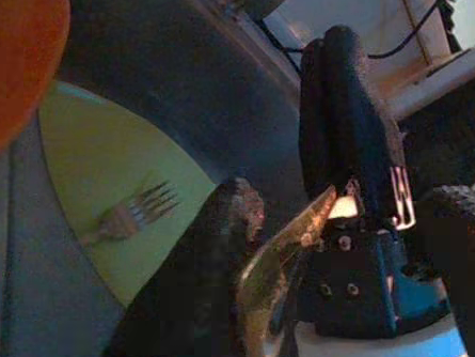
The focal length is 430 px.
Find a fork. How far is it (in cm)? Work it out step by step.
Position in the image: (131, 215)
Edges: (119, 202), (137, 232)
Span in the image = √((137 − 119)² + (232 − 202)²) = 35 px
Real span ≈ 2.8 cm
Distance = focal length × real span / span in the image = 430 × 2.8 / 35 = 34.4 cm
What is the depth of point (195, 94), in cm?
52.3
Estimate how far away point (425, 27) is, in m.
0.664
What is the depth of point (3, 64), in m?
0.152
